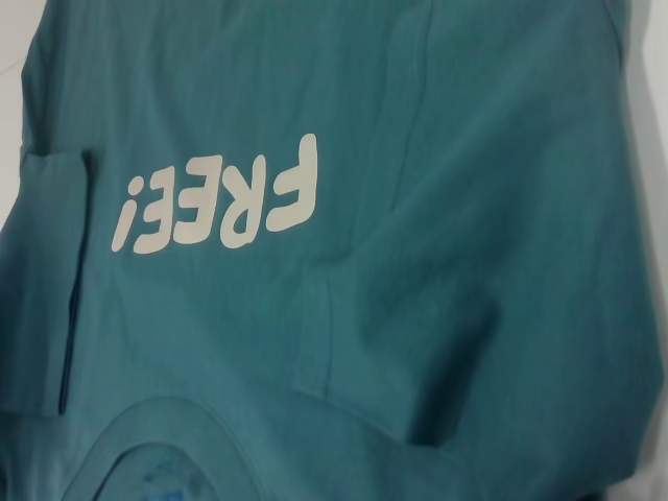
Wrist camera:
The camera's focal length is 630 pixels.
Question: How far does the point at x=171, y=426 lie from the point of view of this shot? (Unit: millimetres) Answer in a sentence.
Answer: Relative to the camera, the point at x=171, y=426 sits at a depth of 336 millimeters.

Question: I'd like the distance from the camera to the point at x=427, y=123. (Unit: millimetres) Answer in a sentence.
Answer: The camera sees the point at x=427, y=123 at a depth of 269 millimeters.

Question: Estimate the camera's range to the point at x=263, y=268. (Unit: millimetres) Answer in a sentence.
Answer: The image puts the point at x=263, y=268 at a depth of 316 millimeters.

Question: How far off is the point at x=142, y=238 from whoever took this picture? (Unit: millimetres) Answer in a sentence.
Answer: The image puts the point at x=142, y=238 at a depth of 396 millimeters.

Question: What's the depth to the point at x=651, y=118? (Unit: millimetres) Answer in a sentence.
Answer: The point at x=651, y=118 is at a depth of 212 millimeters.

